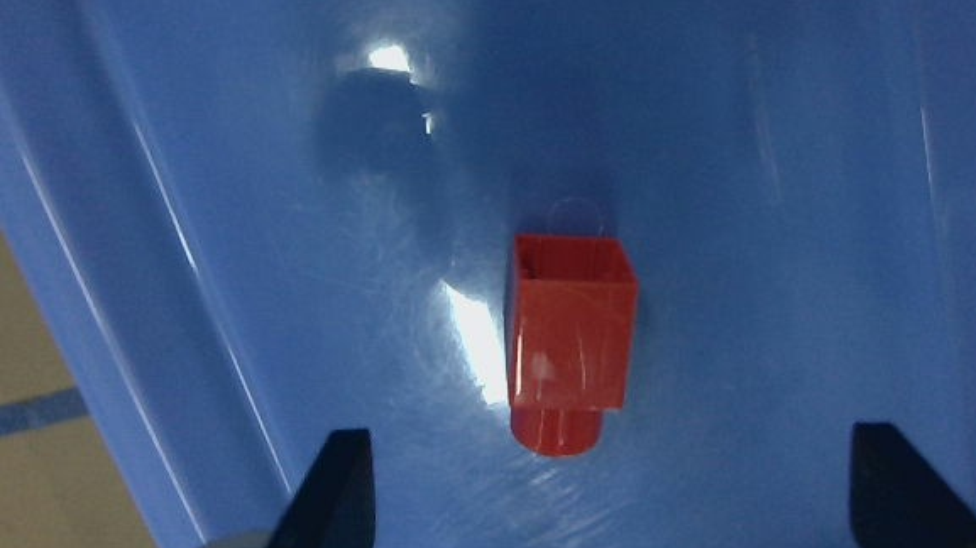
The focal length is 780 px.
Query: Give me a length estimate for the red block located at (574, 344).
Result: 2.4 in
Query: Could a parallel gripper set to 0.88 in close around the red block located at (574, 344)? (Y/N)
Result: N
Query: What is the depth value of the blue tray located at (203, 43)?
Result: 8.1 in
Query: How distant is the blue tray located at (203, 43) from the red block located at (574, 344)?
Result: 4.9 in
